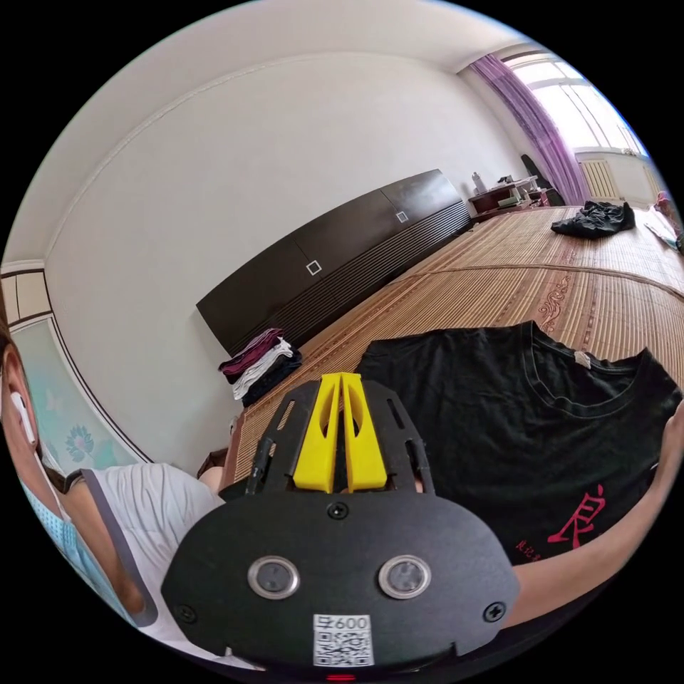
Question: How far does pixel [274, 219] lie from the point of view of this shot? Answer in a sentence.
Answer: It's roughly 4.1 feet from the lens.

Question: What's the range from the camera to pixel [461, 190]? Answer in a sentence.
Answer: Pixel [461, 190] sits about 5.0 feet away.

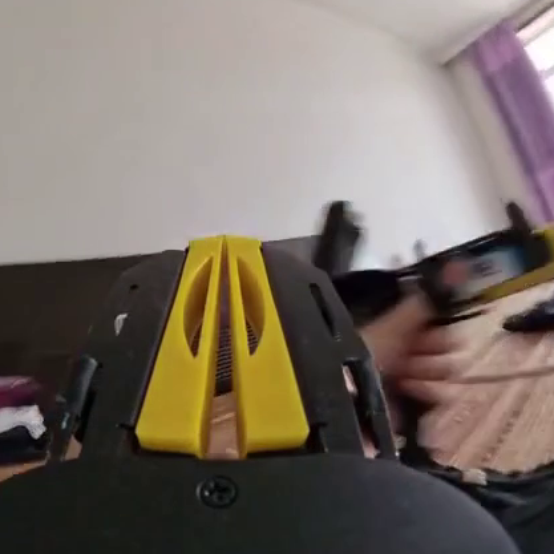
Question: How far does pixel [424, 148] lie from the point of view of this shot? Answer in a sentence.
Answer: It's roughly 11.2 feet from the lens.

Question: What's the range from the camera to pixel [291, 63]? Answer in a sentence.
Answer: Pixel [291, 63] sits about 8.7 feet away.

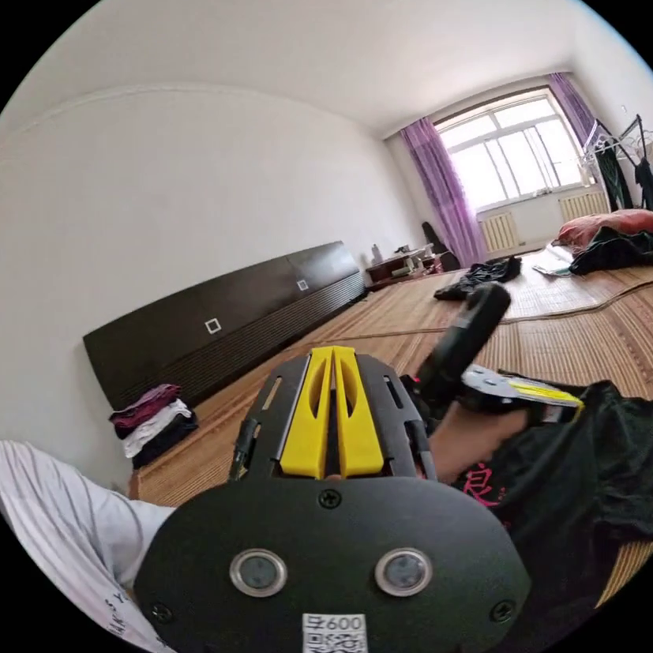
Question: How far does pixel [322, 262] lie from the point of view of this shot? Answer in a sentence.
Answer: It's roughly 7.0 feet from the lens.

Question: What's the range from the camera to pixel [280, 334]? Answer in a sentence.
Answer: Pixel [280, 334] sits about 5.6 feet away.

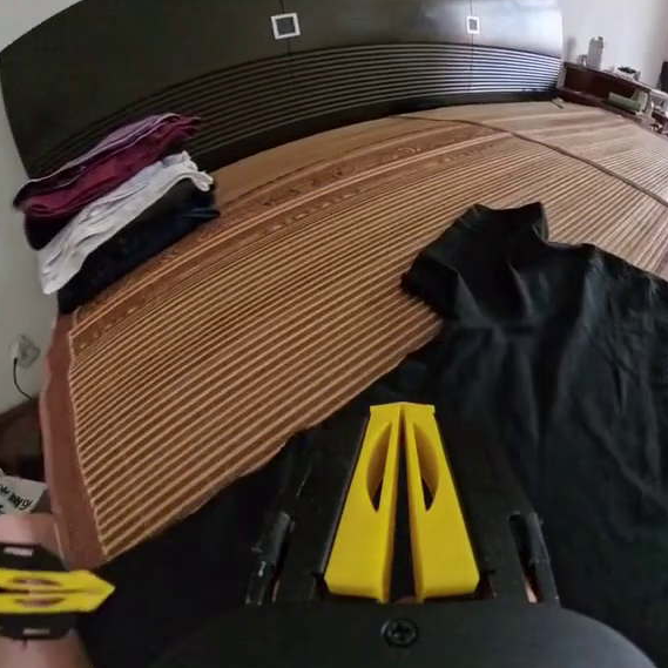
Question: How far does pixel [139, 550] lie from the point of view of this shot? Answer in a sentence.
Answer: It's roughly 0.8 feet from the lens.

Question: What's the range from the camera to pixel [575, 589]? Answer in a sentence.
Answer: Pixel [575, 589] sits about 0.5 feet away.

